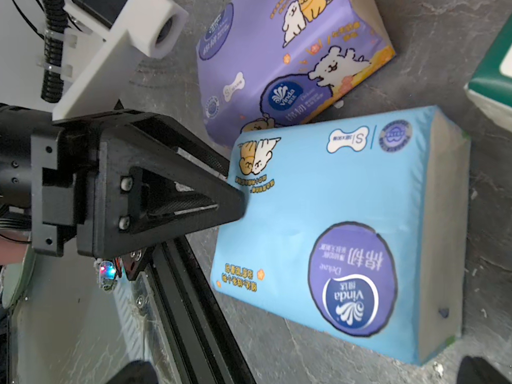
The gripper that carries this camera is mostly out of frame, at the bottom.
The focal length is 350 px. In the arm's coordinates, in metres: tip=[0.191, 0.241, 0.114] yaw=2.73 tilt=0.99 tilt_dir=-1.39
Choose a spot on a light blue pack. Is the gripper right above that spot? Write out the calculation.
Light blue pack: at (341, 251)
Where the gripper would land: (394, 354)
Gap right in the image ~ -0.019 m
Gap up in the image ~ 0.036 m
Image right, in the arm's axes = (cos(yaw), sin(yaw)) = (cos(2.73), sin(2.73)) = (-0.916, 0.400)
Image up, in the arm's axes = (-sin(yaw), cos(yaw)) = (-0.400, -0.916)
Move = gap right * image right + gap up * image up = -0.019 * (-0.916, 0.400) + 0.036 * (-0.400, -0.916) = (0.003, -0.041) m
Target = tip + move = (0.191, 0.241) + (0.003, -0.041) = (0.194, 0.200) m
Length of the move = sqrt(0.003**2 + (-0.041)**2) = 0.041 m
Lined up (within 0.02 m)? 0.041 >= 0.02, so no
